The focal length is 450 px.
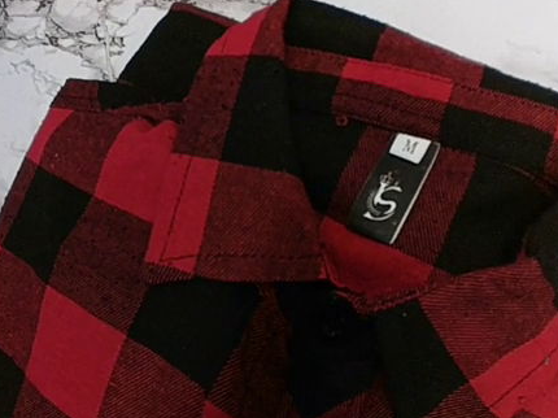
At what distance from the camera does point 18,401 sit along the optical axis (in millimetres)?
136

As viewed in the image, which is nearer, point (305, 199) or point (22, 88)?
point (305, 199)

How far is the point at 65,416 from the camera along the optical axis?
130 mm

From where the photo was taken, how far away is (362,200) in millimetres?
137

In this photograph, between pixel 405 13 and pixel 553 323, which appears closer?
pixel 553 323

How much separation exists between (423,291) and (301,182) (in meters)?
0.05

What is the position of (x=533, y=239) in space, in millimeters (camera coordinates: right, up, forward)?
(72, -7, 113)

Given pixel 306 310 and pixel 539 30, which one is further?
pixel 539 30

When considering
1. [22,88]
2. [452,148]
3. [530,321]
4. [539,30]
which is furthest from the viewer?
[22,88]

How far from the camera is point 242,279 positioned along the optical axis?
0.429ft

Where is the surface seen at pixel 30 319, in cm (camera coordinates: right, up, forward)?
(-9.2, -4.0, 14.4)

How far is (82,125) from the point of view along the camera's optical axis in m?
0.17

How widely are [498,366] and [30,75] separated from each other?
0.800ft

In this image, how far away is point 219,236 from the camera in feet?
0.44

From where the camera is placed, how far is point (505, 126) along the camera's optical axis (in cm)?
13.0

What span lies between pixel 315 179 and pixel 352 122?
0.078 ft

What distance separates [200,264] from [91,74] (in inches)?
4.90

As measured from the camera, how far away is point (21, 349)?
0.465 feet

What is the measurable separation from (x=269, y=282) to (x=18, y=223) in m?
0.11

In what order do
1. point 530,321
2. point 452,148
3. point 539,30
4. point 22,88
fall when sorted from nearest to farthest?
point 530,321, point 452,148, point 539,30, point 22,88

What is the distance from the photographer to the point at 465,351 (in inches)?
4.49

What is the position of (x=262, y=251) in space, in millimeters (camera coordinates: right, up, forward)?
(-5, -12, 131)

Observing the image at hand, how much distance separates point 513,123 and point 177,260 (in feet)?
0.38
